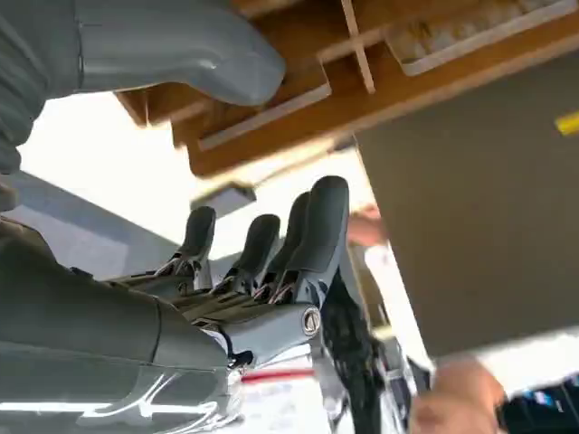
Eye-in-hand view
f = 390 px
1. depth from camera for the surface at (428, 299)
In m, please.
0.257 m
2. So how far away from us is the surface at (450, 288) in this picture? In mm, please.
255 mm
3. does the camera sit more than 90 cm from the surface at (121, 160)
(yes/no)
no
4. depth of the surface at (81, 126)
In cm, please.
33.4 cm
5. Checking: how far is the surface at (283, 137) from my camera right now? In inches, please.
7.4 in
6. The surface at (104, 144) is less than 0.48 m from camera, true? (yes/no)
yes
